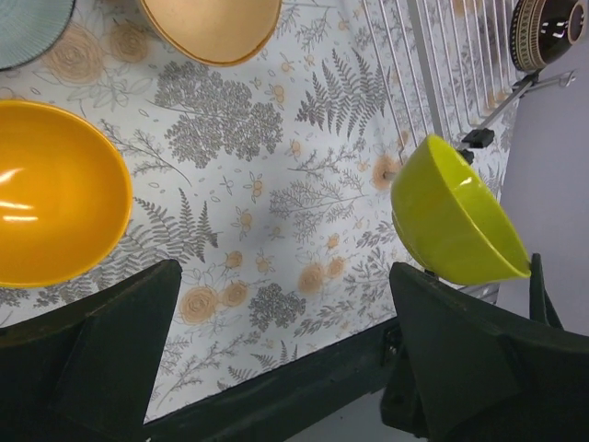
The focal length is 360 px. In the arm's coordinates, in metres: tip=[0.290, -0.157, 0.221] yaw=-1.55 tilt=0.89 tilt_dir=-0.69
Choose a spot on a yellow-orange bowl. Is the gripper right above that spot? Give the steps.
Yellow-orange bowl: at (66, 193)
Going straight down, the gripper lands at: (137, 199)
Error right in the image ≈ -0.055 m
Error up in the image ≈ 0.013 m
Image right, in the arm's axes = (cos(yaw), sin(yaw)) = (cos(-1.55), sin(-1.55)) = (0.021, -1.000)
Image up, in the arm's axes = (-sin(yaw), cos(yaw)) = (1.000, 0.021)
Move = error right × image right + error up × image up = -0.055 × (0.021, -1.000) + 0.013 × (1.000, 0.021) = (0.012, 0.055) m
Target = tip + move = (0.290, -0.157) + (0.012, 0.055) = (0.302, -0.102) m
Distance to move = √(0.012² + 0.055²) = 0.056 m
Lined up (within 0.02 m)? 0.056 ≥ 0.02, so no
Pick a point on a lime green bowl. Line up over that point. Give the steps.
Lime green bowl: at (453, 226)
Going straight down, the gripper lands at: (137, 199)
Error right in the image ≈ 0.117 m
Error up in the image ≈ 0.002 m
Image right, in the arm's axes = (cos(yaw), sin(yaw)) = (cos(-1.55), sin(-1.55)) = (0.021, -1.000)
Image up, in the arm's axes = (-sin(yaw), cos(yaw)) = (1.000, 0.021)
Move = error right × image right + error up × image up = 0.117 × (0.021, -1.000) + 0.002 × (1.000, 0.021) = (0.004, -0.117) m
Target = tip + move = (0.290, -0.157) + (0.004, -0.117) = (0.294, -0.274) m
Distance to move = √(0.004² + (-0.117)²) = 0.117 m
Lined up before the move (within 0.02 m)? 0.117 ≥ 0.02, so no
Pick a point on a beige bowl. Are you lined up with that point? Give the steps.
Beige bowl: at (217, 32)
Going straight down, the gripper lands at: (137, 199)
Error right in the image ≈ 0.065 m
Error up in the image ≈ 0.132 m
Image right, in the arm's axes = (cos(yaw), sin(yaw)) = (cos(-1.55), sin(-1.55)) = (0.021, -1.000)
Image up, in the arm's axes = (-sin(yaw), cos(yaw)) = (1.000, 0.021)
Move = error right × image right + error up × image up = 0.065 × (0.021, -1.000) + 0.132 × (1.000, 0.021) = (0.133, -0.062) m
Target = tip + move = (0.290, -0.157) + (0.133, -0.062) = (0.423, -0.219) m
Distance to move = √(0.133² + (-0.062)²) = 0.147 m
Lined up (within 0.02 m)? 0.147 ≥ 0.02, so no
